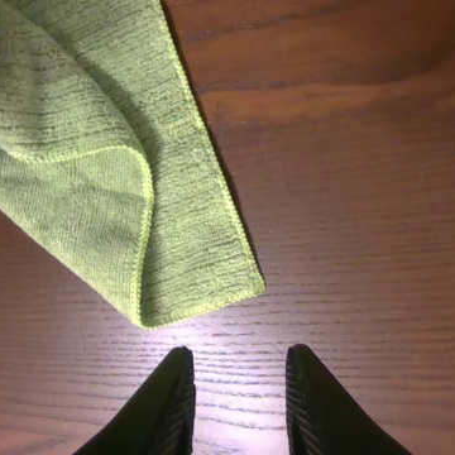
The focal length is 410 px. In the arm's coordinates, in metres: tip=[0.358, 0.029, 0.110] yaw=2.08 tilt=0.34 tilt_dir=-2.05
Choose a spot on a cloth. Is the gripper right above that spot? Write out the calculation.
Cloth: pixel (71, 134)
Spot straight below the gripper: (281, 260)
Offset right in the picture: about -0.112 m
Offset up in the picture: about 0.065 m
Picture right, in the arm's axes = (cos(yaw), sin(yaw)) = (cos(2.08), sin(2.08)) = (-0.487, 0.873)
Picture up, in the arm's axes = (-sin(yaw), cos(yaw)) = (-0.873, -0.487)
Move = offset right * picture right + offset up * picture up = -0.112 * (-0.487, 0.873) + 0.065 * (-0.873, -0.487) = (-0.002, -0.129) m
Goal = tip + move = (0.358, 0.029) + (-0.002, -0.129) = (0.356, -0.100) m
Length of the move = sqrt((-0.002)^2 + (-0.129)^2) = 0.129 m
Lined up (within 0.02 m)? 0.129 >= 0.02, so no
